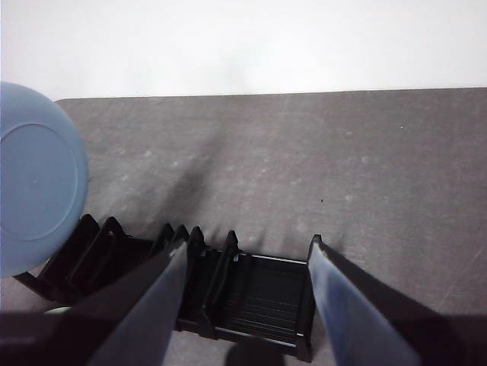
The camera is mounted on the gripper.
From the tips of the fingers, how far forward along the approach axis is the plate rack at pixel (251, 290)?
=> 25.3 centimeters
Could you tell me how far to the left or right the blue plate at pixel (34, 179) is from the fingers?
=> 21.8 centimeters left
Is the blue plate at pixel (34, 179) still farther away than 44 centimeters along the line the tool tip is pointing? True or false?
=> False
Sideways and up-down adjustment to point the claw at the plate rack at pixel (251, 290)?
=> 0.3 centimeters right and 22.3 centimeters down
